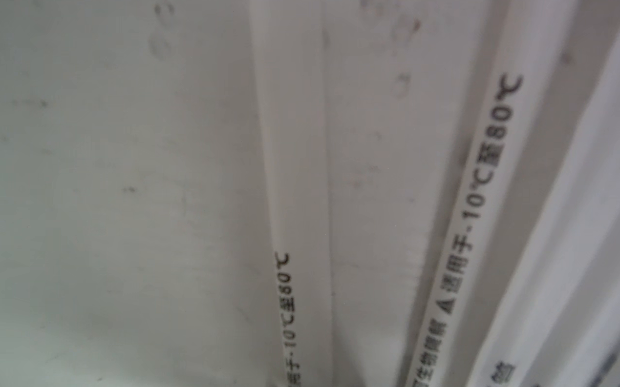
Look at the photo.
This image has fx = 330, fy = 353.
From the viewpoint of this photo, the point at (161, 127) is 6.6 cm away.
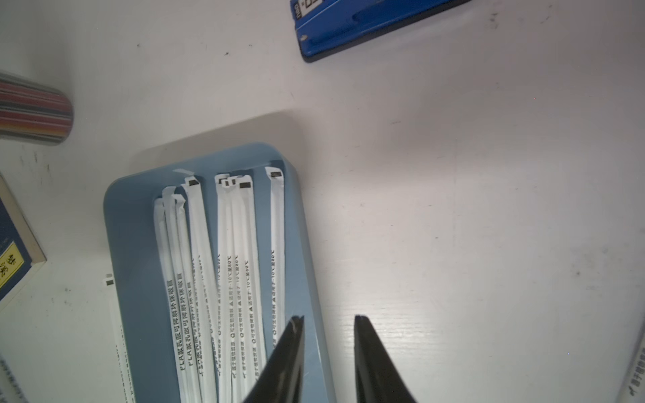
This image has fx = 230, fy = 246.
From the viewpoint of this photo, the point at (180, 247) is 23.1 cm away.
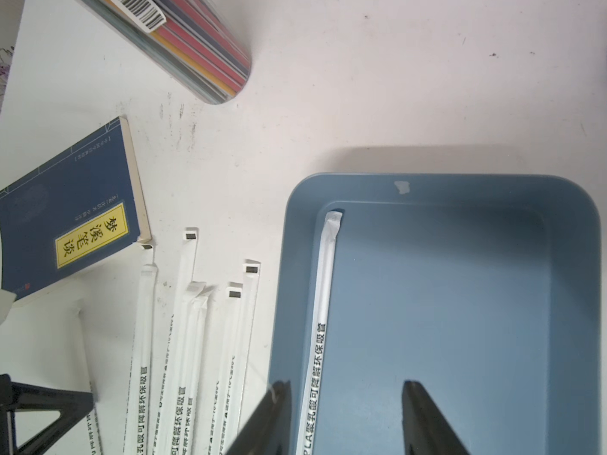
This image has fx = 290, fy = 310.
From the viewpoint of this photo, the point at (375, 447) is 19.4 cm away.
